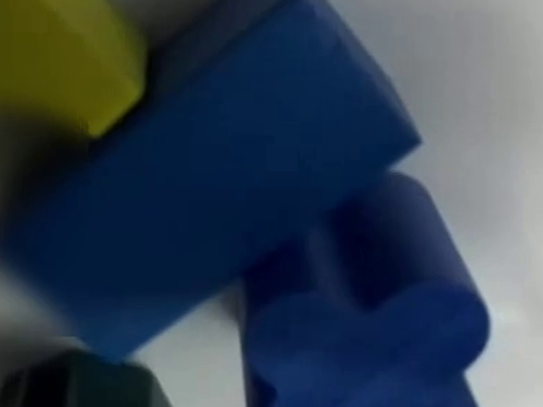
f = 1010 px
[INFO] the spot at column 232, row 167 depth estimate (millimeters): 138
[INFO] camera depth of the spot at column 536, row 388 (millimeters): 208
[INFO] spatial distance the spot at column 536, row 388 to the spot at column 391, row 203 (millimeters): 78
